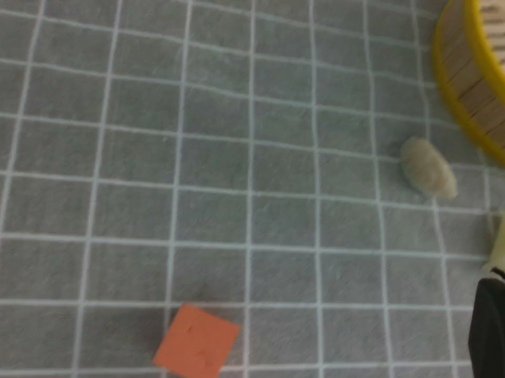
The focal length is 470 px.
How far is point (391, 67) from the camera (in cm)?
40.8
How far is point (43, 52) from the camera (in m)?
0.321
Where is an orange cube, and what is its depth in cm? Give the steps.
Location: (197, 344)
Opposite edges: (168, 331), (225, 359)
Span in pixels = √((225 − 168)² + (359 − 331)²) = 64 px
True span ≈ 3.5 cm
Depth = focal length × true span / span in pixels = 470 × 3.5 / 64 = 25.7 cm
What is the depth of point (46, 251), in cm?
28.5
